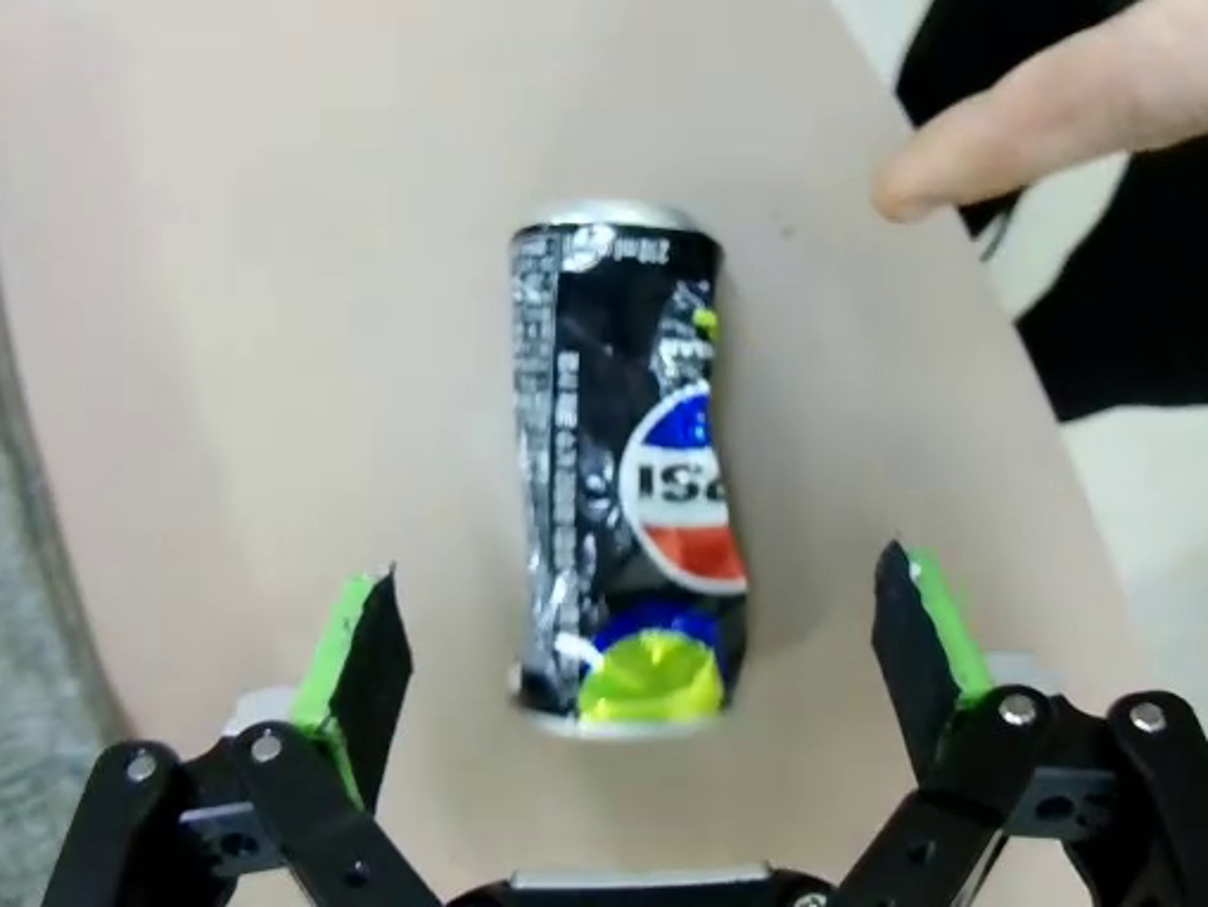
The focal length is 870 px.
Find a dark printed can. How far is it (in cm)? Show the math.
Position in the image: (634, 563)
Endpoints: (630, 205), (630, 734)
Size in the image = 734 − 205 = 529 px
Actual size ≈ 10.9 cm
Distance = focal length × actual size ÷ size in the image = 870 × 10.9 ÷ 529 = 17.9 cm
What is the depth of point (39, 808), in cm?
16.8
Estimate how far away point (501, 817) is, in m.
0.204
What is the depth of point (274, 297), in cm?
23.3
